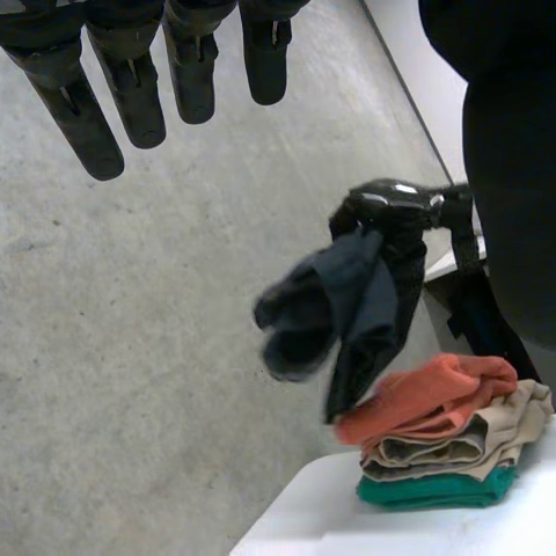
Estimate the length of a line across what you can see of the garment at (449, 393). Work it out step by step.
Real size ≈ 25.6 cm
Opposite edges: (339, 438), (513, 368)
Size in pixels = sqrt((513 - 339)^2 + (438 - 368)^2) = 188 px
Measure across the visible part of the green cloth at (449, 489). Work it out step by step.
Real size ≈ 19.7 cm
Opposite edges: (359, 496), (510, 485)
Size in pixels = sqrt((510 - 359)^2 + (496 - 485)^2) = 151 px
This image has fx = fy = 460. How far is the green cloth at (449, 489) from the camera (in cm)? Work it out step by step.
Depth = focal length * real size / size in pixels = 460 * 19.7 / 151 = 60.0 cm
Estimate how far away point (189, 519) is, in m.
0.697
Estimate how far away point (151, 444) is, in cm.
69.7
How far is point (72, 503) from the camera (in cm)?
58.6
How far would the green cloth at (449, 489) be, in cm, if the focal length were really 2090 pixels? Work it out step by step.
Depth = focal length * real size / size in pixels = 2090 * 19.7 / 151 = 272.7 cm
